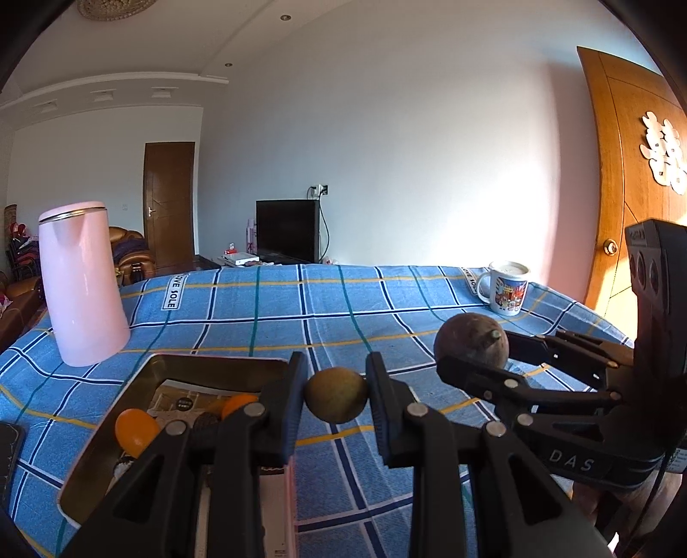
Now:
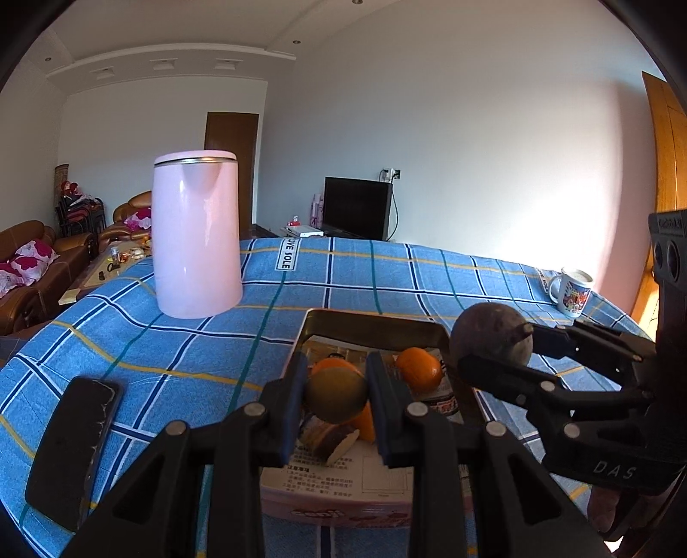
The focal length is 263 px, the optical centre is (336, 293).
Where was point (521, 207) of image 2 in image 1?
[453, 206]
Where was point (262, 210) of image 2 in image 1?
[204, 241]
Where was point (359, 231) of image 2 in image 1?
[292, 252]
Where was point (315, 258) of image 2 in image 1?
[199, 293]
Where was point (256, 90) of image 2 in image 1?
[191, 117]
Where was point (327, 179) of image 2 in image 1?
[258, 203]
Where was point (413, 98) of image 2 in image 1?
[337, 110]
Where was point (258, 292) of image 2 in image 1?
[143, 335]
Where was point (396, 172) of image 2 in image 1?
[324, 187]
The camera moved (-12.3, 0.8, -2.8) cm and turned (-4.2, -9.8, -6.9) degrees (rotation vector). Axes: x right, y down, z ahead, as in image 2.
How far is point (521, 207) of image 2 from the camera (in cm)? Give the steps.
Match in image 1: (453, 206)
Lens distortion: too large to triangulate
Depth by eye ~ 105.1 cm
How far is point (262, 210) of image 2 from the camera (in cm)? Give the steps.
Match in image 1: (204, 241)
Lens distortion: too large to triangulate
Depth by eye ~ 402.4 cm
